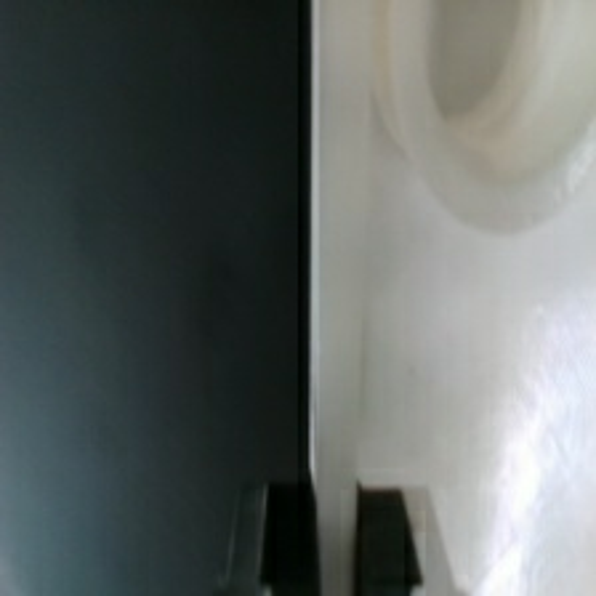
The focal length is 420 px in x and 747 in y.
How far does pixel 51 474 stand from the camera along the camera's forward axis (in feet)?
0.372

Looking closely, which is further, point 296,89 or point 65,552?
point 65,552

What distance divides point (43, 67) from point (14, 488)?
0.215ft

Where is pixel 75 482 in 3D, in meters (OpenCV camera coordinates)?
(-0.061, 0.029, 0.114)

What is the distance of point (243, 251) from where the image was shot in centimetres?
9.9

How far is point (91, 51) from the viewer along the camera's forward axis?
91 mm

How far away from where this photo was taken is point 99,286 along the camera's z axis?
0.334 ft

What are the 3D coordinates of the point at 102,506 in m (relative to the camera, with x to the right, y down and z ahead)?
(-0.054, 0.033, 0.115)

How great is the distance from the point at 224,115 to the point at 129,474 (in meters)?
0.061

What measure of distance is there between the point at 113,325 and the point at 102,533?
0.119 feet

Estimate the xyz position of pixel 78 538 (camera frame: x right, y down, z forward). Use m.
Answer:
(-0.062, 0.038, 0.117)

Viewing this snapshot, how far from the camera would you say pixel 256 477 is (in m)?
0.111

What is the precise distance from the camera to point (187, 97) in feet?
0.302

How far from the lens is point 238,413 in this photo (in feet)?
0.354

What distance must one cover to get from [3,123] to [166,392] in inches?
1.96

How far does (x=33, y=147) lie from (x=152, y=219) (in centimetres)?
2.8

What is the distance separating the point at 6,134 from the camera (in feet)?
0.312

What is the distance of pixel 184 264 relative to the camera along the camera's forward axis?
100 mm

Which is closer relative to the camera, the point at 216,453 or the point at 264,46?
the point at 264,46
